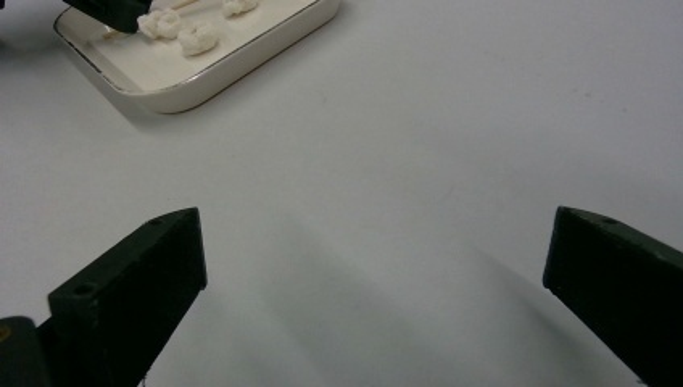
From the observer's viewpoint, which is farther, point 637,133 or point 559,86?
point 559,86

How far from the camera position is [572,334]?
97 millimetres

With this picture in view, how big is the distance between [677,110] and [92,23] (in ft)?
1.09

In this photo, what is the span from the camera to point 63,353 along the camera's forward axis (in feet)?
0.17

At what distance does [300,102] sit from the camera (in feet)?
0.56

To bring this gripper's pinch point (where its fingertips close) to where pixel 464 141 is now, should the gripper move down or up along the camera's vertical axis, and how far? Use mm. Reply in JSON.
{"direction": "up", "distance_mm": 28}

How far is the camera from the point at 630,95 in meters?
0.15

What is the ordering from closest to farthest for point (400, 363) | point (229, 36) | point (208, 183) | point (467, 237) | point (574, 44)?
point (400, 363)
point (467, 237)
point (208, 183)
point (574, 44)
point (229, 36)

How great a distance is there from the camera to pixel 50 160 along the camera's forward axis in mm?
170

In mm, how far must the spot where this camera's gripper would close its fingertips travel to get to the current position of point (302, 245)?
28

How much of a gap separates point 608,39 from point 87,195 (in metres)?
0.26

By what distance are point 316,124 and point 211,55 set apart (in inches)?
3.57

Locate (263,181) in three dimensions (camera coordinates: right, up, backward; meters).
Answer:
(-0.032, 0.005, -0.145)

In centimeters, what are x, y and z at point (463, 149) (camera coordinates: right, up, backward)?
(4.9, 1.8, -14.1)

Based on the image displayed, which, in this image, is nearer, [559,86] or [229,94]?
[559,86]

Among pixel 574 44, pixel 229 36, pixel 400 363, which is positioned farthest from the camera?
pixel 229 36

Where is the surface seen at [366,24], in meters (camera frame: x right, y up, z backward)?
(0.015, 0.099, -0.207)

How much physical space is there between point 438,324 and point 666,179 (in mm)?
97

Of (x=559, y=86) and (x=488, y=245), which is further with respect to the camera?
(x=559, y=86)

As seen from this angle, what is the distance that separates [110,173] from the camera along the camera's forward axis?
6.27 inches

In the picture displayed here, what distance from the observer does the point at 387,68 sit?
0.588 feet

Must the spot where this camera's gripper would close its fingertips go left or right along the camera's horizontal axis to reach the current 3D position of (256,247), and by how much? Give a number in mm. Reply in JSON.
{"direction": "left", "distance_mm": 39}

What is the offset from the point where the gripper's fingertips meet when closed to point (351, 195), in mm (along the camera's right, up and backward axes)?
(-5, 5, -22)

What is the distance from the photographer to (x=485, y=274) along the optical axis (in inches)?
4.32

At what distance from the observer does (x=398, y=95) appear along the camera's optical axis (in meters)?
0.17

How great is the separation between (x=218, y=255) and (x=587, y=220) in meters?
0.11

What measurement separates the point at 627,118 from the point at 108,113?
0.806ft
